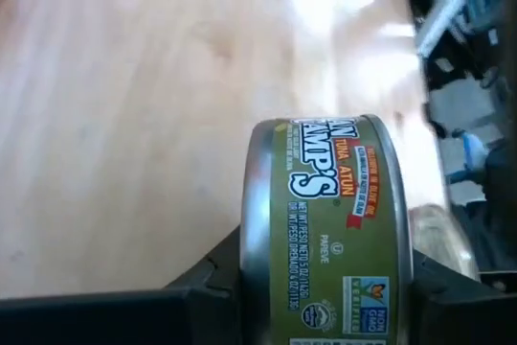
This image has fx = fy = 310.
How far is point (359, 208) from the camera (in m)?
0.06
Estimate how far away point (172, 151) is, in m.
0.13
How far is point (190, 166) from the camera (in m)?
0.14
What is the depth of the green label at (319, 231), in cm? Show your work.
Actual span ~ 2.4 cm
Endpoints: (270, 232), (396, 230)
Span in pixels = sqrt((396 - 270)**2 + (232 - 230)**2) = 126 px
Distance = focal length * actual span / span in pixels = 310 * 2.4 / 126 = 5.9 cm
